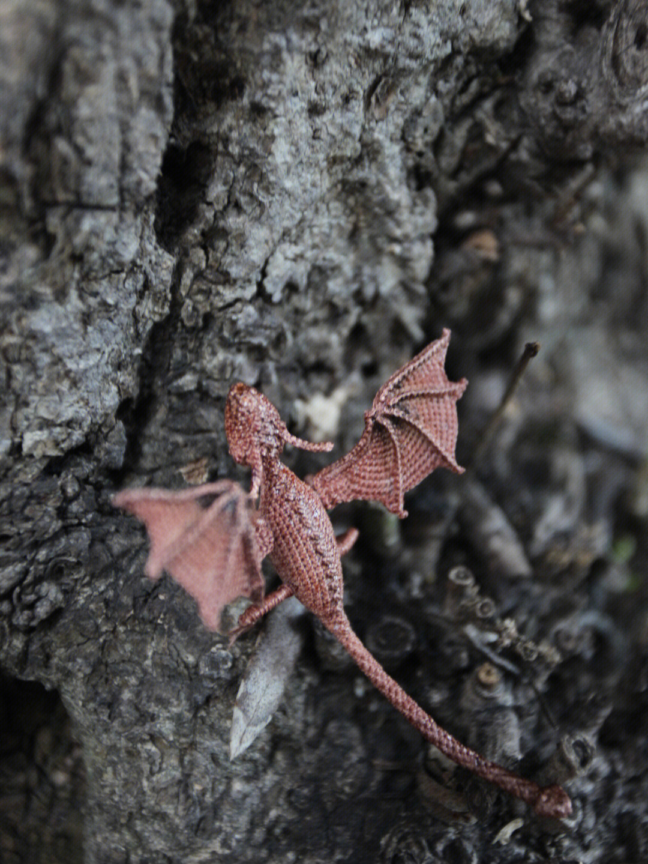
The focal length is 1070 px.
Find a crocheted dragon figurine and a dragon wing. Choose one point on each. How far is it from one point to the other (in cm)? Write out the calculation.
Crocheted dragon figurine: pixel (306, 534), depth ≈ 15.3 cm
Dragon wing: pixel (400, 435), depth ≈ 16.2 cm
Offset in the image plane ≈ 2.0 cm
Depth offset = 16.2 - 15.3 = 0.9 cm
Straight-line distance = sqrt(offset in the image plane^2 + depth offset^2) = sqrt(2.0^2 + 0.9^2) = 2.2 cm
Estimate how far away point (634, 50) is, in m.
0.162
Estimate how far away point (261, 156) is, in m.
0.154
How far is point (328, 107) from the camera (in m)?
0.156
